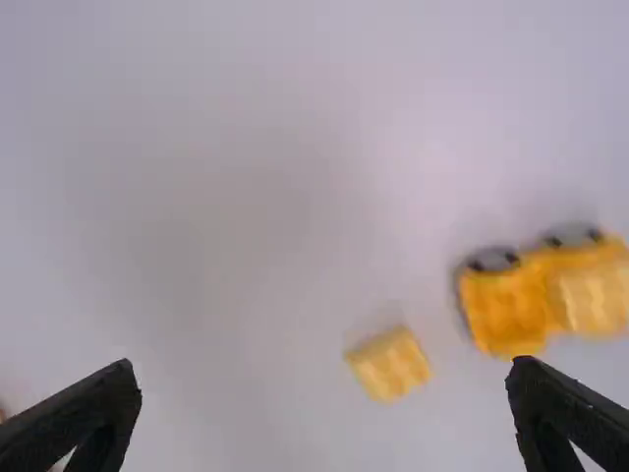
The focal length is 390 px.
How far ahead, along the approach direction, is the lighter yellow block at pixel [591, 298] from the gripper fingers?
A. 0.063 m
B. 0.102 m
B. 0.102 m

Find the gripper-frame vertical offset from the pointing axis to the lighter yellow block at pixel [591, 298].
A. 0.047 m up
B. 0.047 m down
B. 0.047 m down

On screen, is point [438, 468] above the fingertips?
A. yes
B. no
B. no

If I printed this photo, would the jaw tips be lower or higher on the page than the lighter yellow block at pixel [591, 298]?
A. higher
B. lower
B. lower

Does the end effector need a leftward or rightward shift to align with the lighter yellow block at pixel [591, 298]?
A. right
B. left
A. right

